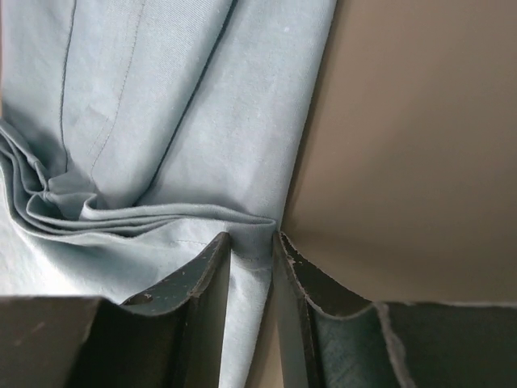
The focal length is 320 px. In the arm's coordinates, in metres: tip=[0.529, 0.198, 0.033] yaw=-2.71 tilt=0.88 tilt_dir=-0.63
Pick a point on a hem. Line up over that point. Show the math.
Hem: pixel (253, 242)
Where the gripper would land: (250, 239)
Error right in the image ≈ 0.004 m
Error up in the image ≈ 0.000 m
Image right, in the arm's axes = (cos(yaw), sin(yaw)) = (cos(-2.71), sin(-2.71)) = (-0.908, -0.418)
Image up, in the arm's axes = (-sin(yaw), cos(yaw)) = (0.418, -0.908)
Move = error right * image right + error up * image up = 0.004 * (-0.908, -0.418) + 0.000 * (0.418, -0.908) = (-0.004, -0.002) m
Target = tip + move = (0.529, 0.198) + (-0.004, -0.002) = (0.525, 0.196) m
Length of the move = sqrt((-0.004)^2 + (-0.002)^2) = 0.004 m
Lined up to begin with (within 0.02 m)? 0.004 < 0.02, so yes
